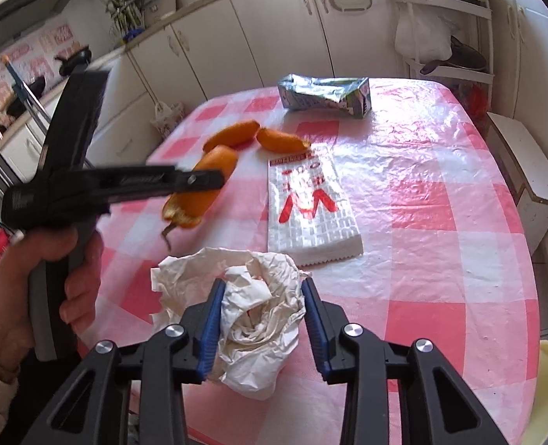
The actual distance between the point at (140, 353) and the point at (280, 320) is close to 0.063 m.
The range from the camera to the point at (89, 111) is 0.102 m.
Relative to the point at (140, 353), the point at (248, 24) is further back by 0.773 m.
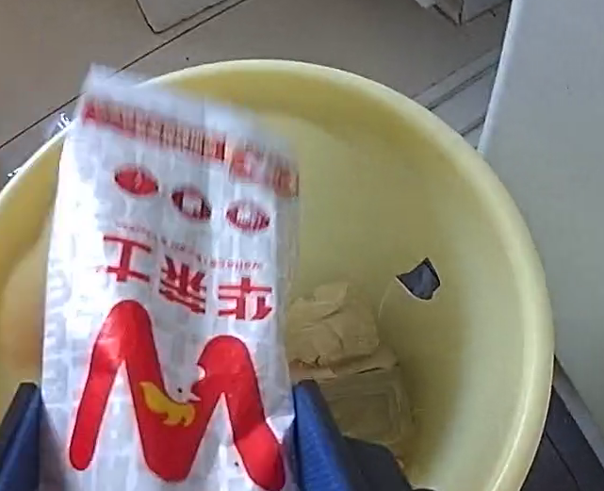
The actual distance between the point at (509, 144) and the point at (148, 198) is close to 0.184 m.
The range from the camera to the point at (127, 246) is 0.118 m.
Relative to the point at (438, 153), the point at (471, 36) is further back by 0.343 m.
